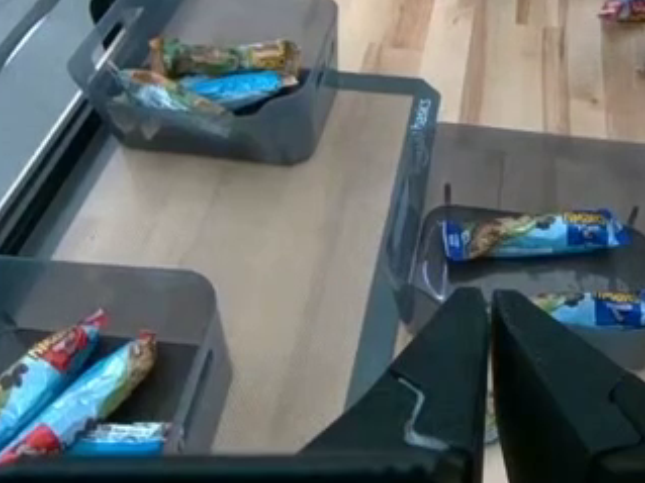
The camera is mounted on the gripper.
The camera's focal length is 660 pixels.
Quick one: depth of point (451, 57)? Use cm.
61.6

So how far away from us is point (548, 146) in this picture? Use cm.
45.9

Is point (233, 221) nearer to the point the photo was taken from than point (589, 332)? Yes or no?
no

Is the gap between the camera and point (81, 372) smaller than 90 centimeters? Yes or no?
yes

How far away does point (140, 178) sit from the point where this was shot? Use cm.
56.9

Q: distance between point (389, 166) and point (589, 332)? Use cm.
21.7

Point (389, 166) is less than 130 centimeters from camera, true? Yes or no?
yes

